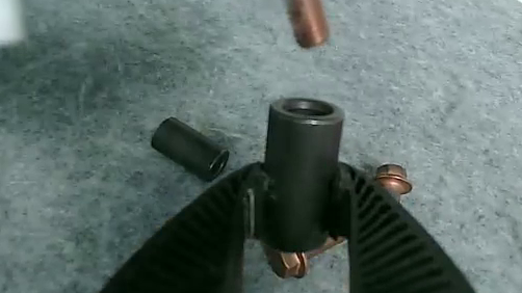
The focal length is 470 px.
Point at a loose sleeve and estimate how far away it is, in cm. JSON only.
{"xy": [187, 148], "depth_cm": 22.0}
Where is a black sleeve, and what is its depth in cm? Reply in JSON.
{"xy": [305, 151], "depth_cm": 11.5}
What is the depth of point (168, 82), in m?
0.26
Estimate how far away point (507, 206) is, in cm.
26.0
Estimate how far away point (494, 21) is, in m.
0.40
